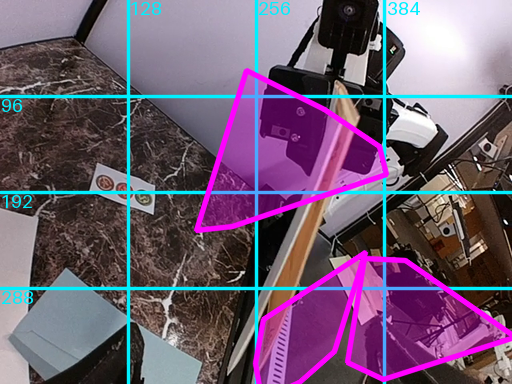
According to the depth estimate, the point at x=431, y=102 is five hundred seventy-eight millimetres from the camera.
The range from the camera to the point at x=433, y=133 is four hundred seven millimetres.
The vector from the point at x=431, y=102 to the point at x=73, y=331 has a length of eight hundred forty-seven millimetres.
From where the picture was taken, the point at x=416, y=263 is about two thousand nine hundred ninety-nine millimetres away.
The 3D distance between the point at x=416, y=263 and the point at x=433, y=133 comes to three thousand three hundred twenty-two millimetres.
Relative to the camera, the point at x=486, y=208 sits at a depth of four thousand one hundred eleven millimetres.
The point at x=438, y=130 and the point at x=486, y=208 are five thousand seven hundred ninety-nine millimetres apart.
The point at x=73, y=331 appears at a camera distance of two hundred thirty-eight millimetres.
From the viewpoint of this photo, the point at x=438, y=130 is four hundred ten millimetres away.
